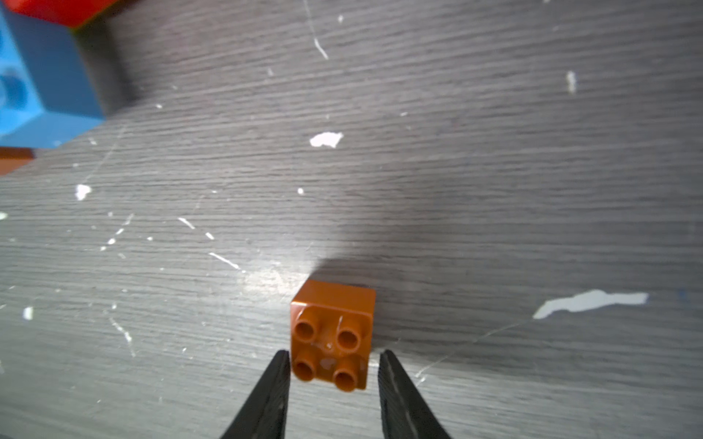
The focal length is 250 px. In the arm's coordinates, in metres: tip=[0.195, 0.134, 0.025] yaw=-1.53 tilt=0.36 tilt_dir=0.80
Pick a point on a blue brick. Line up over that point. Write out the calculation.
Blue brick: at (49, 107)
Going straight down, the gripper lands at: (340, 361)
Gap right in the image ≈ -0.099 m
Gap up in the image ≈ 0.087 m
Image right, in the arm's axes = (cos(yaw), sin(yaw)) = (cos(-1.53), sin(-1.53)) = (0.041, -0.999)
Image up, in the arm's axes = (-sin(yaw), cos(yaw)) = (0.999, 0.041)
Move = gap right × image right + gap up × image up = -0.099 × (0.041, -0.999) + 0.087 × (0.999, 0.041) = (0.083, 0.102) m
Goal = tip + move = (0.195, 0.134) + (0.083, 0.102) = (0.278, 0.236) m
Length of the move = √(0.083² + 0.102²) = 0.132 m
Lined up before the move (within 0.02 m)? 0.132 ≥ 0.02, so no
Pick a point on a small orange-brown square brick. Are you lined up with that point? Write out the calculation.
Small orange-brown square brick: at (330, 308)
Going straight down, the gripper lands at: (340, 361)
Gap right in the image ≈ -0.003 m
Gap up in the image ≈ 0.022 m
Image right, in the arm's axes = (cos(yaw), sin(yaw)) = (cos(-1.53), sin(-1.53)) = (0.041, -0.999)
Image up, in the arm's axes = (-sin(yaw), cos(yaw)) = (0.999, 0.041)
Move = gap right × image right + gap up × image up = -0.003 × (0.041, -0.999) + 0.022 × (0.999, 0.041) = (0.022, 0.004) m
Goal = tip + move = (0.195, 0.134) + (0.022, 0.004) = (0.217, 0.138) m
Length of the move = √(0.022² + 0.004²) = 0.022 m
Lined up (within 0.02 m)? 0.022 ≥ 0.02, so no
